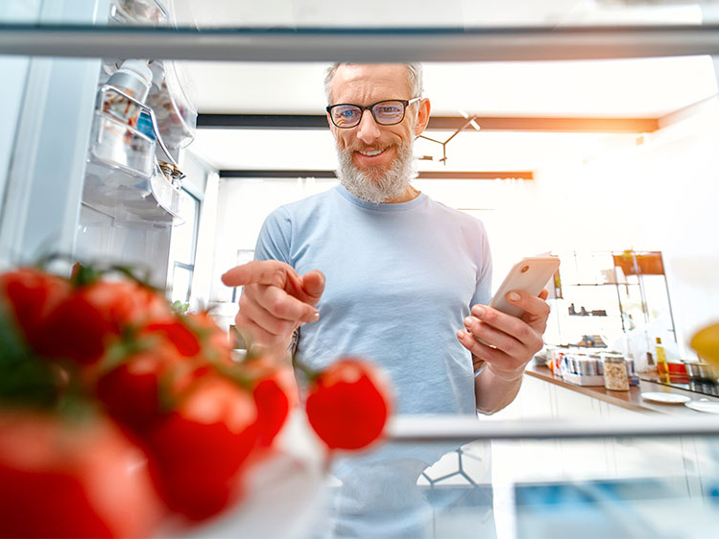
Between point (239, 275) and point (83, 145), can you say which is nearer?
point (83, 145)

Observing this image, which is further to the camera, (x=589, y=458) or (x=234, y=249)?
(x=234, y=249)

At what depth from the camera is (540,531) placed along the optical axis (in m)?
0.23

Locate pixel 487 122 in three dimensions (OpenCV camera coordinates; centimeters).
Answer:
(110, -128, 339)

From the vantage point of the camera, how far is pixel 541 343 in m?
0.70

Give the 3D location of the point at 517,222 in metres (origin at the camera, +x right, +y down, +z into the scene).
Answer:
(1.86, -0.55, 4.62)

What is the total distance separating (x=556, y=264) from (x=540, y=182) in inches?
179

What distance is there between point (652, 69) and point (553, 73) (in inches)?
23.3

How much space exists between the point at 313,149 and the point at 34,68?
363cm

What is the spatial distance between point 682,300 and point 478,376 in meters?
2.79

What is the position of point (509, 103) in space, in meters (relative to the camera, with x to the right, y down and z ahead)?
(1.19, -1.33, 3.13)

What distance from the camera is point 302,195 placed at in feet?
14.4

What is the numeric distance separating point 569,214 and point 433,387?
12.7 ft

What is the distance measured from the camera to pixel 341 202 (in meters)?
0.96

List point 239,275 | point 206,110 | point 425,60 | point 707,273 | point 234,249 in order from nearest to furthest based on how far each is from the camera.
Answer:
point 425,60 → point 239,275 → point 707,273 → point 206,110 → point 234,249

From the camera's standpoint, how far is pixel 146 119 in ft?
1.40

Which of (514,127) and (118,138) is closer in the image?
(118,138)

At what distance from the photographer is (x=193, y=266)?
13.7ft

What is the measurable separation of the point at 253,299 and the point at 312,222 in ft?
1.73

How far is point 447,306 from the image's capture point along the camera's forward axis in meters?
0.85

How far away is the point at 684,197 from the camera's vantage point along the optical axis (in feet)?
9.23

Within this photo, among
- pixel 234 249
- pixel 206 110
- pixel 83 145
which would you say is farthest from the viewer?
pixel 234 249

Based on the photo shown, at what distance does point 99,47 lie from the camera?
198mm
